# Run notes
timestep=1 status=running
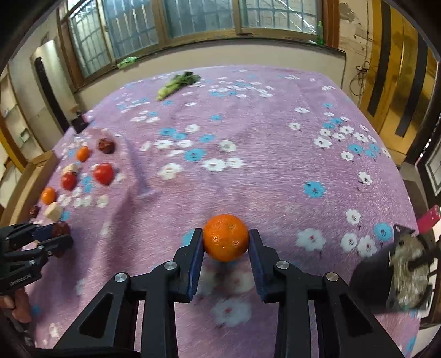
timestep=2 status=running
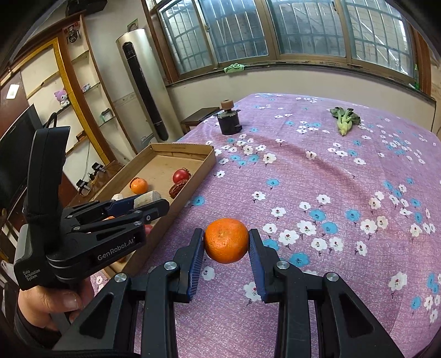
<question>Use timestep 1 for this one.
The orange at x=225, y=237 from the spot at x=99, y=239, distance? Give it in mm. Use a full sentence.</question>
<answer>From the orange at x=225, y=237 to the spot at x=99, y=239 it is 115 mm.</answer>
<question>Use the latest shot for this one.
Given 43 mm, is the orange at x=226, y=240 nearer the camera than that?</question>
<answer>no</answer>
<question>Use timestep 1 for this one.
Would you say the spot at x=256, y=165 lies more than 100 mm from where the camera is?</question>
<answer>yes</answer>
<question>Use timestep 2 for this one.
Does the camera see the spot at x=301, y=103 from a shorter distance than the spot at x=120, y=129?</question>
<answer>yes</answer>
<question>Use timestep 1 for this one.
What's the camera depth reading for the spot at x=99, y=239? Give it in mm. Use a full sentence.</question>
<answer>The depth of the spot at x=99, y=239 is 118 mm.</answer>
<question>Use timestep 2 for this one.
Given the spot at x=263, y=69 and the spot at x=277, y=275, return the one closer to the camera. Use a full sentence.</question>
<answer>Of the spot at x=263, y=69 and the spot at x=277, y=275, nearest the camera position is the spot at x=277, y=275.</answer>
